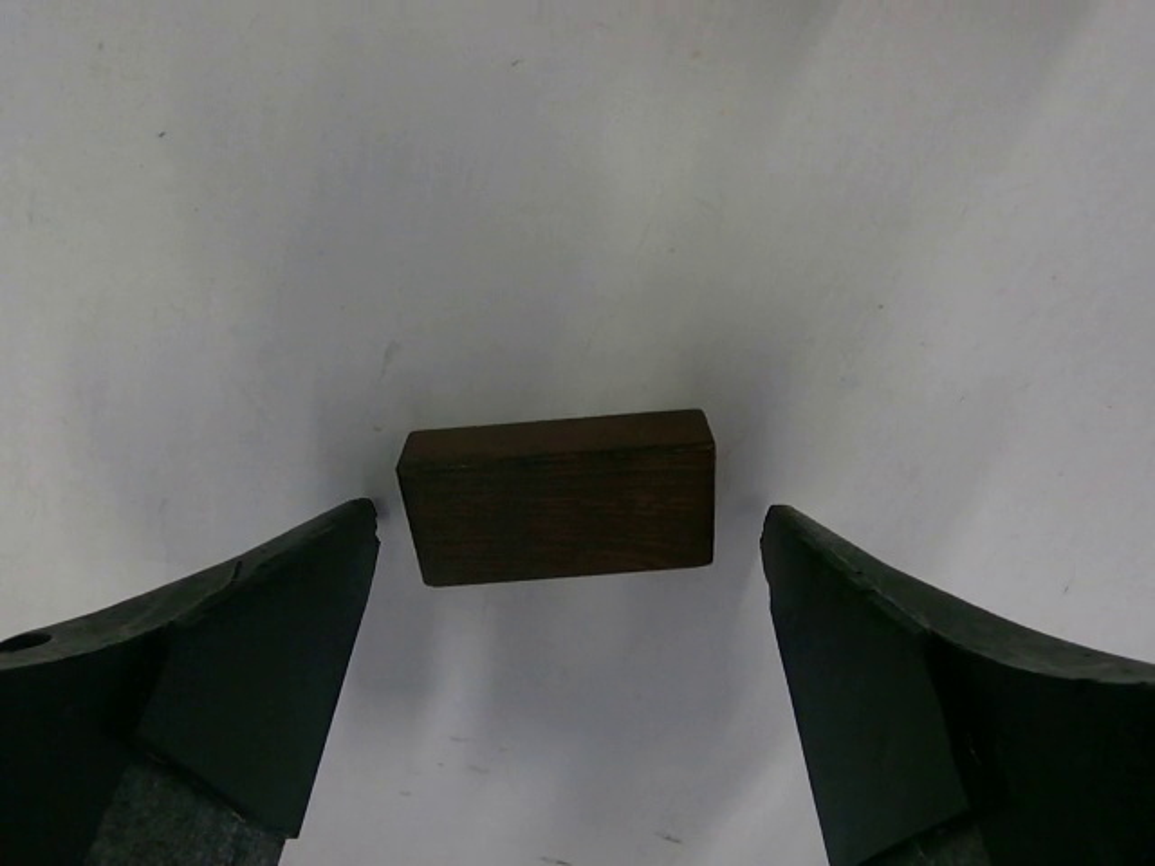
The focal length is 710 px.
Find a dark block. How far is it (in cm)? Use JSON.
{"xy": [574, 497], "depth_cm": 13.6}
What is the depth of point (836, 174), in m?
0.12
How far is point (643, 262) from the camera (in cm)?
12.8
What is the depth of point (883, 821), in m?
0.09
